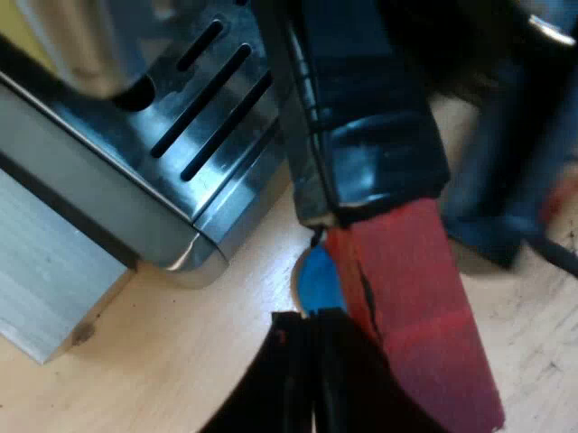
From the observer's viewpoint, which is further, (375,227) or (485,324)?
(485,324)

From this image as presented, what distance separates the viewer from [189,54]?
0.240 metres

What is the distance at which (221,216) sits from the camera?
23.7 cm

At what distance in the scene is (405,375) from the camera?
0.107 m

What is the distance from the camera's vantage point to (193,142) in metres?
0.235

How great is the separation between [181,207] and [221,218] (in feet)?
0.059

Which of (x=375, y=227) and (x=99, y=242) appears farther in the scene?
(x=99, y=242)

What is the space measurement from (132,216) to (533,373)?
242mm

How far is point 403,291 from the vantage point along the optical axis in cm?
11.0

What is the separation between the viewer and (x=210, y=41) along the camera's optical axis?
0.243 meters

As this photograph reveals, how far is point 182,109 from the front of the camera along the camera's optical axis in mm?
236

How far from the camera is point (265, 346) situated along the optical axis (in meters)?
0.098

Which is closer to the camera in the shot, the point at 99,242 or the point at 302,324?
the point at 302,324

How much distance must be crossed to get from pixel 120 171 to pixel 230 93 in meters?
0.059

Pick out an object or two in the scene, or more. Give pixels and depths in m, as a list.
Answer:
- slotted drip tray [208, 99]: 0.239 m
- dark form [506, 180]: 0.140 m
- wooden table [181, 361]: 0.278 m

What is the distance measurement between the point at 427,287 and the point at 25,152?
0.600 ft

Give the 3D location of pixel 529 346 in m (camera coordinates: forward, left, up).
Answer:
(0.321, -0.136, -0.068)

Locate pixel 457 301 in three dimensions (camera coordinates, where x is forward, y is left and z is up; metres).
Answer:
(0.112, -0.033, -0.015)
